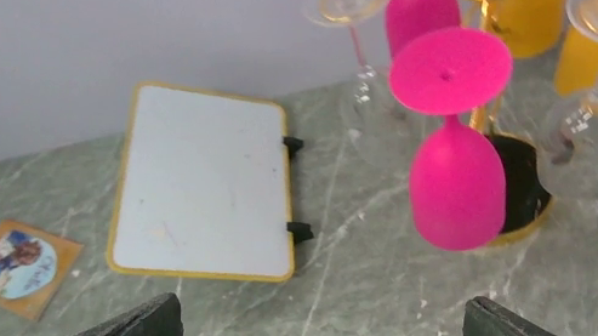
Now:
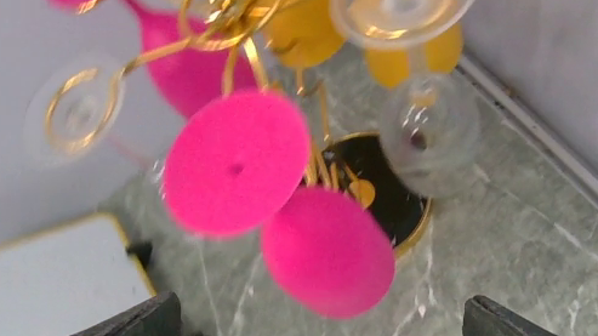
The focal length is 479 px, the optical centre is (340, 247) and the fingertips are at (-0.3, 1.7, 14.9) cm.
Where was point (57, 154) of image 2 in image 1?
[319, 19]
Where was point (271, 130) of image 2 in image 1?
[484, 62]
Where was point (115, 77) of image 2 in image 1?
out of view
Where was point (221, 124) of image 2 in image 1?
[452, 43]
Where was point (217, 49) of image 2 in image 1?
out of view
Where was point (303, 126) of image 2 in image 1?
[509, 67]
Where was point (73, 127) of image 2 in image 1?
[339, 7]
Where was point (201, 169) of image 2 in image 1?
[422, 67]
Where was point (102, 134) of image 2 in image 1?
[354, 21]
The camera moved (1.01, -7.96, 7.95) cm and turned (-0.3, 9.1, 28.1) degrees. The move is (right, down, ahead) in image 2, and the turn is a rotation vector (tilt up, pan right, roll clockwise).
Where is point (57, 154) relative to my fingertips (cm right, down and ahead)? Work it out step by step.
Same point in image 1: (319, 19)
Lens distortion: small
Corrected for the turn = (319, 19) rotated by (0.3, -9.1, -28.1) degrees = (133, 64)
Parallax in y = 64 - 154 = -90 px
Pixels from centre = 64 - 247 = -183 px
Depth = (focal length × move down - pixels from centre × move ahead) / parallax = (479 × (-7.96) - (-183) × 7.95) / (-90) = (-3812.84 - (-1454.85)) / (-90) = -2357.99 / (-90) = 26.2 cm
Right of the camera ≈ -15.7 cm
Down from the camera ≈ -5.1 cm
Offset = (right, down, depth) - fingertips = (-15.7, -5.1, 26.2) - (-0.3, 1.7, 14.9) = (-15.4, -6.8, 11.3) cm
If I closed now, would that point be between the fingertips? no
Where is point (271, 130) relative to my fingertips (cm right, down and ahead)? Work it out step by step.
Same point in image 1: (484, 62)
Lens distortion: small
Corrected for the turn = (484, 62) rotated by (0.3, -9.1, -28.1) degrees = (306, 35)
Parallax in y = 35 - 130 = -95 px
Pixels from centre = 35 - 247 = -212 px
Depth = (focal length × move down - pixels from centre × move ahead) / parallax = (479 × (-7.96) - (-212) × 7.95) / (-95) = (-3812.84 - (-1685.4)) / (-95) = -2127.44 / (-95) = 22.4 cm
Right of the camera = (x - centre x) × depth / focal length = (271 - 340) × 22.4 / 479 = -3.2 cm
Down from the camera = (y - centre y) × depth / focal length = (130 - 247) × 22.4 / 479 = -5.5 cm
Offset = (right, down, depth) - fingertips = (-3.2, -5.5, 22.4) - (-0.3, 1.7, 14.9) = (-2.9, -7.2, 7.5) cm
If I closed now, would that point be between the fingertips? no
